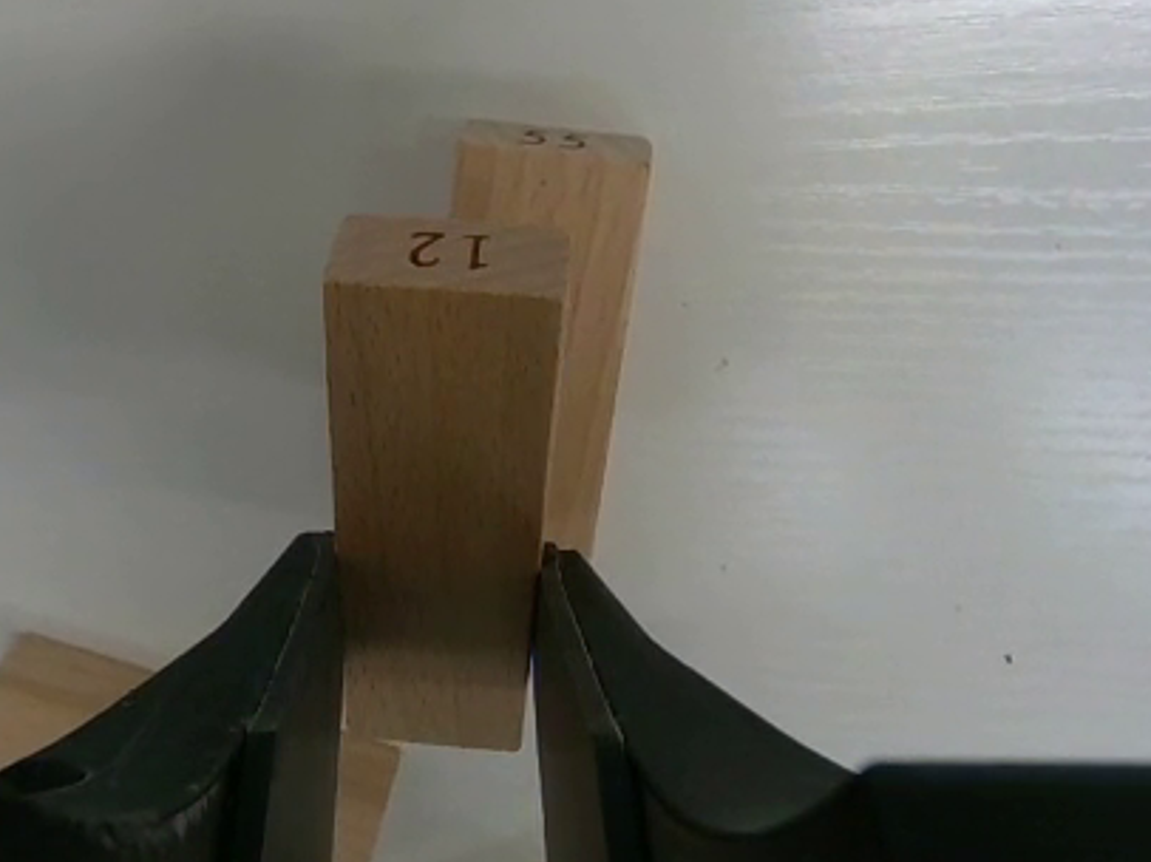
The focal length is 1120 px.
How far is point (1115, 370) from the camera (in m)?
0.15
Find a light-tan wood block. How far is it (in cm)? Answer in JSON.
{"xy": [443, 310], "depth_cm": 11.1}
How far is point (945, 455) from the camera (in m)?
0.16
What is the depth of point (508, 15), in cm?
14.5
